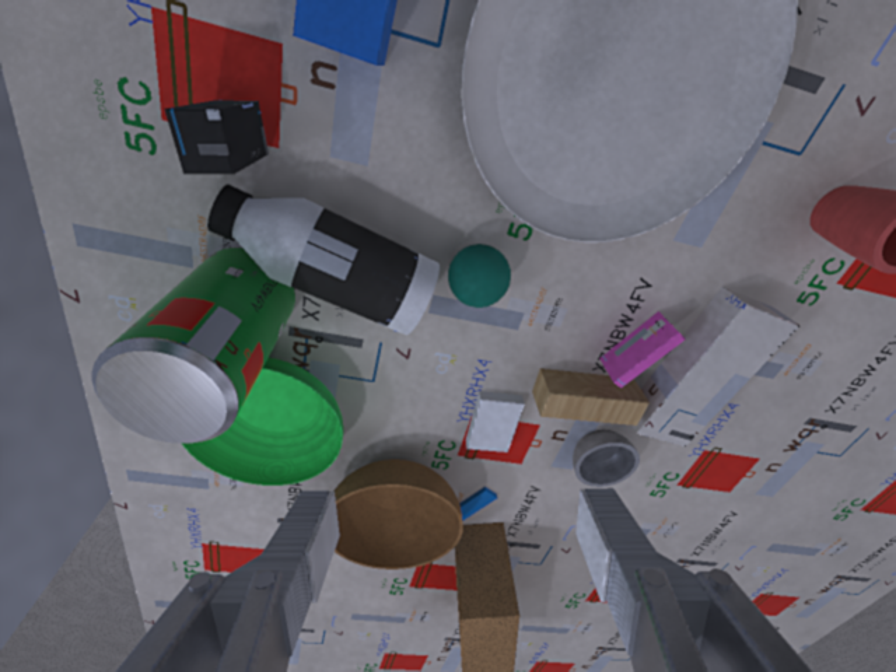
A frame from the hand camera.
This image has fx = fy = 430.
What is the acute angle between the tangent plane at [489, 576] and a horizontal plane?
90°
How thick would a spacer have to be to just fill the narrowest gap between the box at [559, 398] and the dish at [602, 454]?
3.0cm
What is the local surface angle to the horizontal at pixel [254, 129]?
90°
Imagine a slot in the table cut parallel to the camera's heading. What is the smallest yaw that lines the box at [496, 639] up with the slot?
2°
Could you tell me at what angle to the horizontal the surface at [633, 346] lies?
90°
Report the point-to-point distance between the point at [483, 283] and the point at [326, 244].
9.7cm
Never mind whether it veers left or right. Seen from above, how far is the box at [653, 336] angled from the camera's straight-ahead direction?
45°
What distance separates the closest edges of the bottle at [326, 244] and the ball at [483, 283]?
0.8cm
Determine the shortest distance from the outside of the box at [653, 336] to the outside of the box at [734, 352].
2.5cm
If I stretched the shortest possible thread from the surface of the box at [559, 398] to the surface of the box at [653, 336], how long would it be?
1.1cm
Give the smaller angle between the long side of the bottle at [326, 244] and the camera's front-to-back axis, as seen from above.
57°
